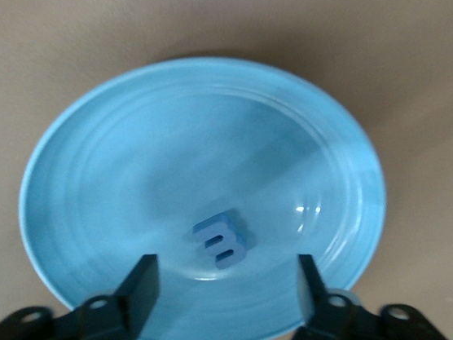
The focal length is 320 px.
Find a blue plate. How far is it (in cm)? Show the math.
Position in the image: (107, 161)
Edge pixels: (19, 198), (384, 198)
Size in pixels = 384 − 19 = 365 px
Actual size ≈ 18.8 cm
Distance from the camera = focal length × actual size / size in pixels = 320 × 18.8 / 365 = 16.5 cm
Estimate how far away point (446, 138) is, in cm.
19.5
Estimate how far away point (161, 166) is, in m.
0.18
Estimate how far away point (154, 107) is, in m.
0.16
